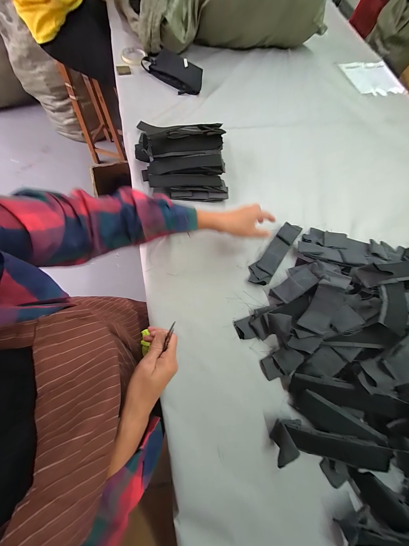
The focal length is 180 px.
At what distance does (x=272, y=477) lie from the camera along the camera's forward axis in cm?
29.8

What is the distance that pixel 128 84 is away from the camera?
2.044ft

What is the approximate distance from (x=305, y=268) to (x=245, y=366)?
0.263 m

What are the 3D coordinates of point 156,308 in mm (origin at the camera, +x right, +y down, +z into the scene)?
(-104, 78, 384)

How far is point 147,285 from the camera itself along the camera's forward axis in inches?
15.52

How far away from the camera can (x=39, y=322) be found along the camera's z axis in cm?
17.2

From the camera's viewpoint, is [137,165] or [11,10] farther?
[11,10]

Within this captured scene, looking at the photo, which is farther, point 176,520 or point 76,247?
point 176,520

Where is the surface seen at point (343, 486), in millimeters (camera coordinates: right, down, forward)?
(246, 377, 312)

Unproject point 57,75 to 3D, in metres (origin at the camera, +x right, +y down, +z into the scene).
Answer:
(-0.882, -1.183, 1.057)

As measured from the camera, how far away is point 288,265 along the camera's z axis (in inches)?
17.41

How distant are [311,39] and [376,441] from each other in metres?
1.420

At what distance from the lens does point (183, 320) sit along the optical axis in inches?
14.88

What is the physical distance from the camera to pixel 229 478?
29.6 centimetres

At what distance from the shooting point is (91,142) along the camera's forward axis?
4.120 ft

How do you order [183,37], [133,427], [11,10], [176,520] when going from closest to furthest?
[133,427], [176,520], [183,37], [11,10]

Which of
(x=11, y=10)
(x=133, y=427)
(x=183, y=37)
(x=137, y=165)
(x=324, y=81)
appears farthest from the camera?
(x=11, y=10)

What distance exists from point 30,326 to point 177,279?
264mm

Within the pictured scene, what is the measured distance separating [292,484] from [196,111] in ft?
3.120

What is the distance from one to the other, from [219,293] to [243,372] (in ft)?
0.549

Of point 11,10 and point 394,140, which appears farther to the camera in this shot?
point 11,10

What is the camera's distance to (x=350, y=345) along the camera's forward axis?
340 mm

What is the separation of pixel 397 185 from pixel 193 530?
3.441 feet
